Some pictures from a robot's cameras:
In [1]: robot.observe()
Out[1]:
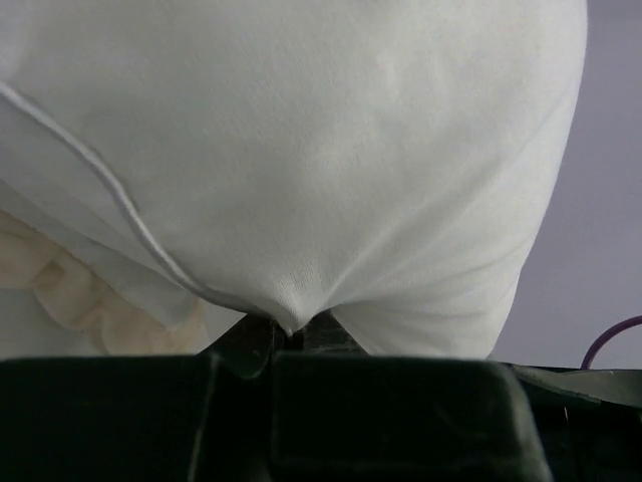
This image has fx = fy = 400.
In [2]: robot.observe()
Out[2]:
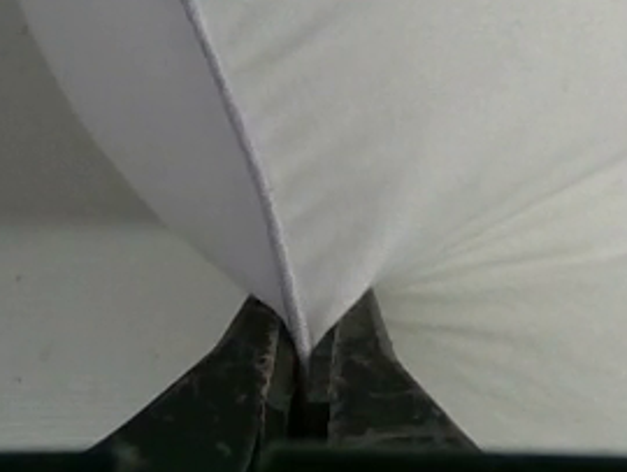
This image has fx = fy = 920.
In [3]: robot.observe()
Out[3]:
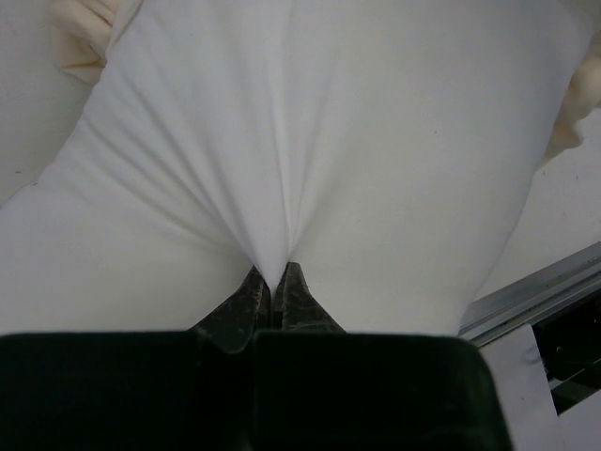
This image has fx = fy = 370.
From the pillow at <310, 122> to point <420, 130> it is 6.6 centimetres.
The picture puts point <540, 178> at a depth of 44.0 centimetres.
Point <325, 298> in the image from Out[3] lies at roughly 17.4 centimetres from the camera.
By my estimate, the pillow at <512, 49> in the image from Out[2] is 14.4 centimetres from the camera.
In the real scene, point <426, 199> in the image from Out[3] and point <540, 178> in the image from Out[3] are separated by 33.1 centimetres, point to point.
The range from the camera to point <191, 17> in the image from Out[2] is 12.3 centimetres.
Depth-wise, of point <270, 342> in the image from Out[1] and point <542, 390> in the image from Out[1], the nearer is point <270, 342> in the image from Out[1].
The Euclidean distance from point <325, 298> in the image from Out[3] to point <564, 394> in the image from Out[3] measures 43.9 centimetres.
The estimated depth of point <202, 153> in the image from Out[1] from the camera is 11.9 centimetres.
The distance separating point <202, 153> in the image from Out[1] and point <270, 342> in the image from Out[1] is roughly 6.4 centimetres.
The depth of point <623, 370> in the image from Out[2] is 15.9 centimetres.
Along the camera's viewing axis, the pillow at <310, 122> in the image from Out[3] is 18.0 centimetres out.
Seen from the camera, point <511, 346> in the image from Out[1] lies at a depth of 72.6 centimetres.
